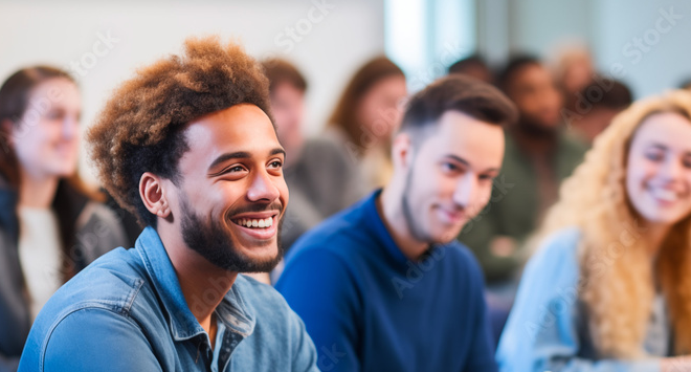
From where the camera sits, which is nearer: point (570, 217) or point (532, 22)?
point (570, 217)

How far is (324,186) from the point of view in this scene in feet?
15.6

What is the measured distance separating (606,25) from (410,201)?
5.78 metres

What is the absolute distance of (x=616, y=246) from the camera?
9.41 ft

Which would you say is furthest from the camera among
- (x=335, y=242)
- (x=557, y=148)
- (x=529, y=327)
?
(x=557, y=148)

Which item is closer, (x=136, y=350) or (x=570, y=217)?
(x=136, y=350)

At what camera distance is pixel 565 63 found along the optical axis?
6832mm

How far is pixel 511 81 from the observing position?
555 centimetres

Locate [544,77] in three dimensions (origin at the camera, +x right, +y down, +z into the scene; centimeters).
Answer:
(118, -65, 557)

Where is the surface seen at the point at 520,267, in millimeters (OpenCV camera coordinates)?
(930, 433, 4955)

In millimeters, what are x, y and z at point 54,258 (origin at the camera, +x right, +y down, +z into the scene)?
(-939, 234, 3003)

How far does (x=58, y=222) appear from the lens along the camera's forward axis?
3.04 meters

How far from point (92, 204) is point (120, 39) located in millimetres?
1824

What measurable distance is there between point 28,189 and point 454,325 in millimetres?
1474

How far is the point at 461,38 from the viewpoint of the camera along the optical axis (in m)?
7.77

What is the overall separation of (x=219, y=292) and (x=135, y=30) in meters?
3.38

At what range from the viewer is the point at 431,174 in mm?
2386

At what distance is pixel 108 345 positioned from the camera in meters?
1.40

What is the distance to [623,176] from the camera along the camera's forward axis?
2.97 meters

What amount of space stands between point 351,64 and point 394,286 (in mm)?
3763

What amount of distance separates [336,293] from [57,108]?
128 cm

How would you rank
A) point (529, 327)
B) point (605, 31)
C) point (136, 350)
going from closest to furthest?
point (136, 350) → point (529, 327) → point (605, 31)
